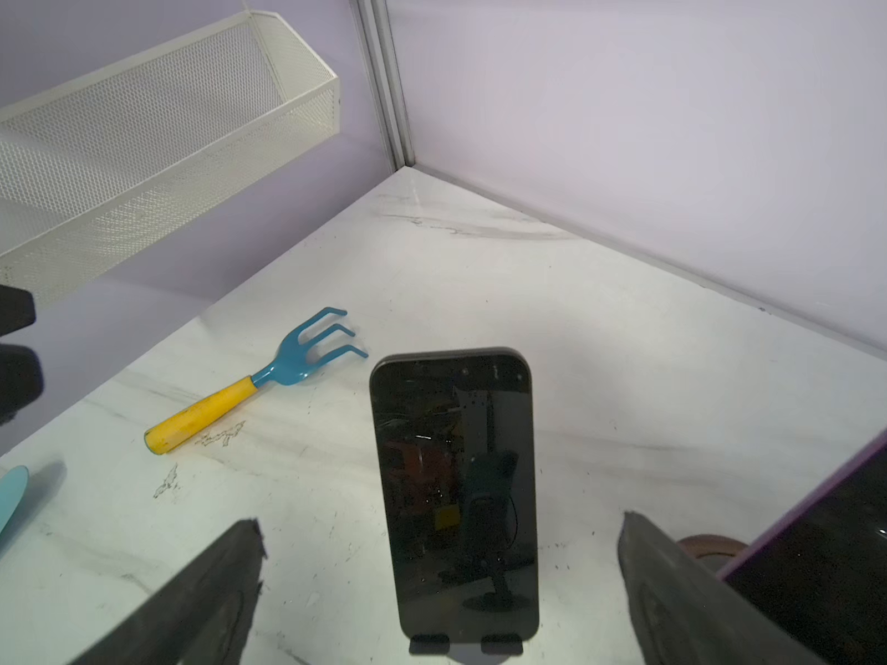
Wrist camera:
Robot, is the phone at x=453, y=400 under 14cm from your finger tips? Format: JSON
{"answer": true}
